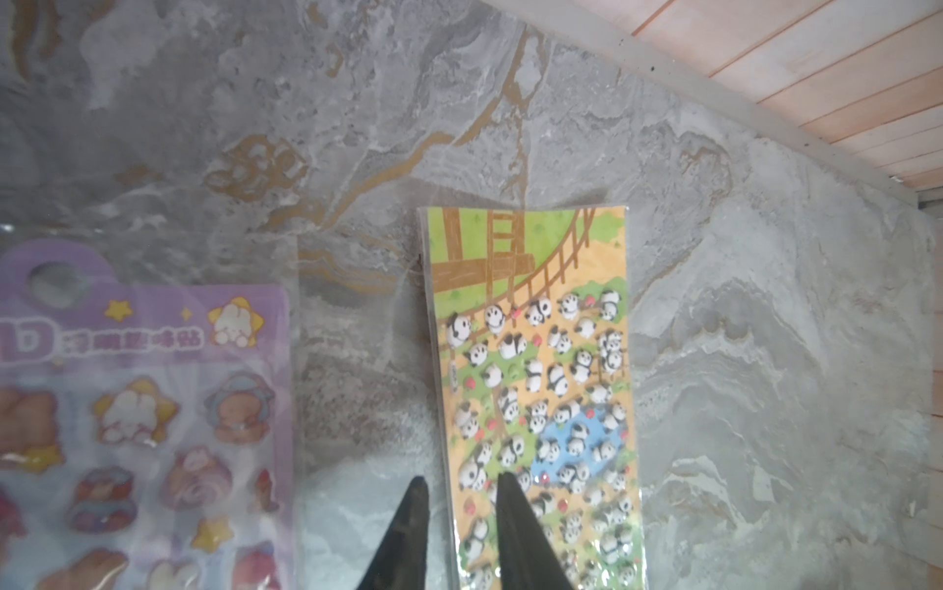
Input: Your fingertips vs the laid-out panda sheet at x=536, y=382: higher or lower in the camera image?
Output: lower
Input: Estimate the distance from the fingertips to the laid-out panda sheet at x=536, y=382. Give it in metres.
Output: 0.053 metres
